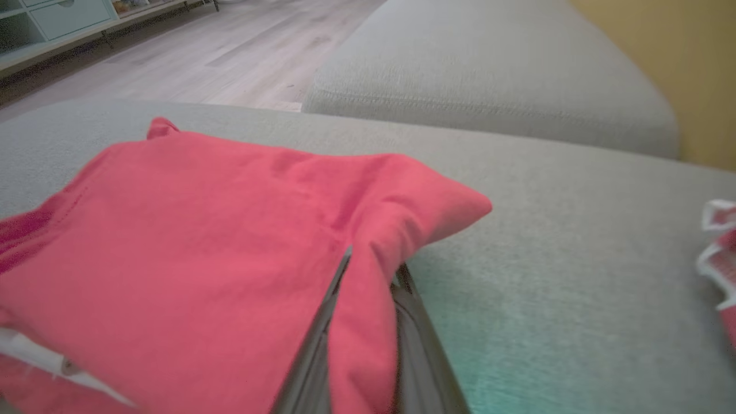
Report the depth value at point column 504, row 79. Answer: 38.1 cm
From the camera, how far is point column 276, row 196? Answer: 12.7 cm
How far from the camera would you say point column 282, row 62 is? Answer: 140.9 cm
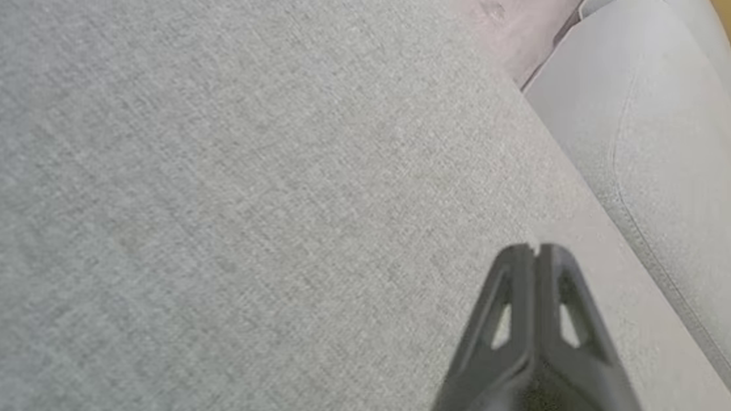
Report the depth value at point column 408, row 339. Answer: 20.4 cm
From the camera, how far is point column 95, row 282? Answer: 15.4 cm
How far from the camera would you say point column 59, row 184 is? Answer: 15.9 cm
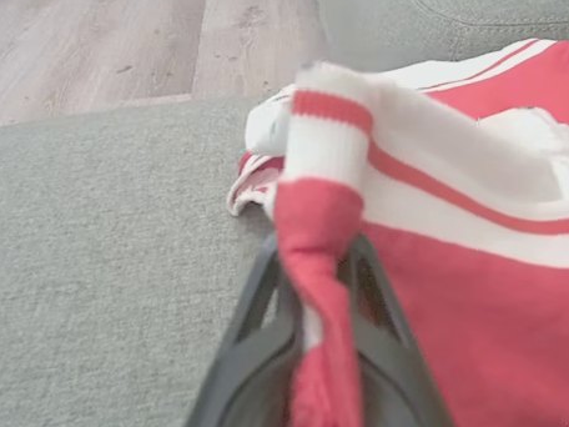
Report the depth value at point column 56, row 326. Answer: 19.4 cm
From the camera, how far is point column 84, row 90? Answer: 118.7 cm
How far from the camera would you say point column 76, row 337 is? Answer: 18.9 cm
